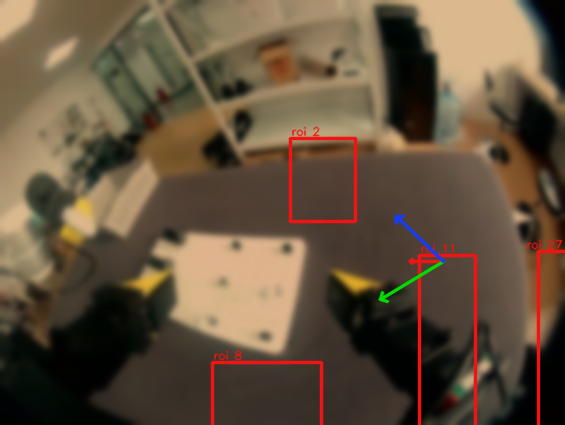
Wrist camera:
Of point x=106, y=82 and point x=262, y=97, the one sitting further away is point x=106, y=82.
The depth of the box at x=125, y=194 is 16.9 inches.
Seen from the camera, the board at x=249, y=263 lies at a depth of 11.6 inches.
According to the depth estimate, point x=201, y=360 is 8.7 inches from the camera.
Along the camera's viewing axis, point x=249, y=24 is 43.1 inches out.
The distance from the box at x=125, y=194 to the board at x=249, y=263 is 15.6 inches.
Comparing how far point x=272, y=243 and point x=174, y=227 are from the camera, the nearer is point x=272, y=243.
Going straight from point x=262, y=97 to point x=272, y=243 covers 48.0 inches.
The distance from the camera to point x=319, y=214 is 12.7 inches.
